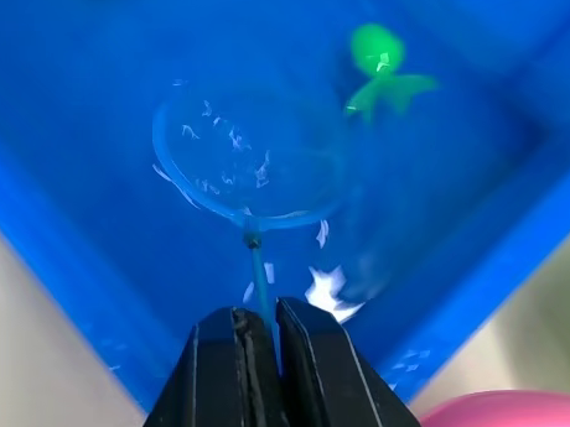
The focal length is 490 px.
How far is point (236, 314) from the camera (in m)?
0.080
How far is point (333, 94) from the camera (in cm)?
19.3
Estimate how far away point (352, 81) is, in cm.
19.6
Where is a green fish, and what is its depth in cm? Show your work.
Pixel: (378, 52)
Endpoints: (352, 53), (404, 111)
Span in pixels = √((404 - 352)² + (111 - 53)²) = 78 px
Physical span ≈ 3.2 cm
Distance = focal length × physical span / span in pixels = 490 × 3.2 / 78 = 20.1 cm
